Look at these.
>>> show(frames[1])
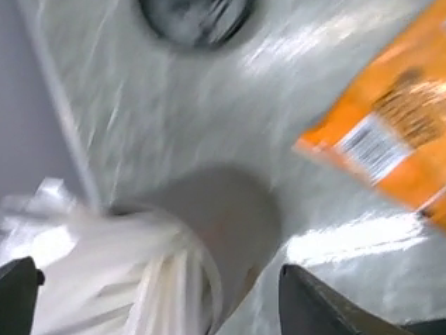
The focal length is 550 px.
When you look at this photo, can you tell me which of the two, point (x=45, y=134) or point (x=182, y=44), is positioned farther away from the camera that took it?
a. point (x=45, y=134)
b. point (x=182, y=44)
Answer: a
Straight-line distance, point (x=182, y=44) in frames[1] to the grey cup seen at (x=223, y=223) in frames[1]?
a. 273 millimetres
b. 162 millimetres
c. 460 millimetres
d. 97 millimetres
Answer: b
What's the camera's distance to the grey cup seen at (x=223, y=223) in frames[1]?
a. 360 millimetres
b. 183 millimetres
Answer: a
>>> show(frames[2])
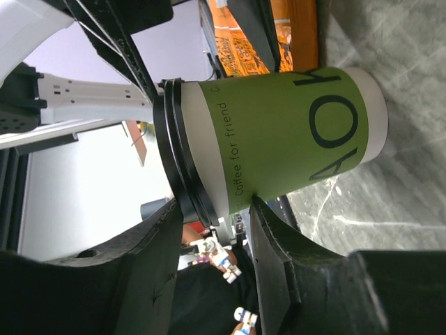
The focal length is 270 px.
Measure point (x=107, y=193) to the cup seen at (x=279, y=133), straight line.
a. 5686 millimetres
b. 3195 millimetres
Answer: b
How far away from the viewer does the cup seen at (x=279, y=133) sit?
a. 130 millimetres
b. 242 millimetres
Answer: a
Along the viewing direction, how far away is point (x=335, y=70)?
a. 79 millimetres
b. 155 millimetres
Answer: b
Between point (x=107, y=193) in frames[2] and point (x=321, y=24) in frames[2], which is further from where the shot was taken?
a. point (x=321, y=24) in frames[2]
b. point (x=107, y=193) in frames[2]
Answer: b
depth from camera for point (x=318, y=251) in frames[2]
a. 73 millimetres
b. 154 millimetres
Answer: a
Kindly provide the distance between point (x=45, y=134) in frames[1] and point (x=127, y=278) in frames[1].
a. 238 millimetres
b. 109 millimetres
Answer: a
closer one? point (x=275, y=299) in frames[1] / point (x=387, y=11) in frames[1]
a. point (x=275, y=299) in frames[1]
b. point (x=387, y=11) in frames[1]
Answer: b
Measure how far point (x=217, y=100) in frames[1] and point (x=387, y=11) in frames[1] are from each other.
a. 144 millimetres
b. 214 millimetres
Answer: a
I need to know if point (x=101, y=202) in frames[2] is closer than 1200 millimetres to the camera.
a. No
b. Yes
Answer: a
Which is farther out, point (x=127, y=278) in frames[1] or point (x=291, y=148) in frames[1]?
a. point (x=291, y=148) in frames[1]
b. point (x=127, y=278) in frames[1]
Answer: a
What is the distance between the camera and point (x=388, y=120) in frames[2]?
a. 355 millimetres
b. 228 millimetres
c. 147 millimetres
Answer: c
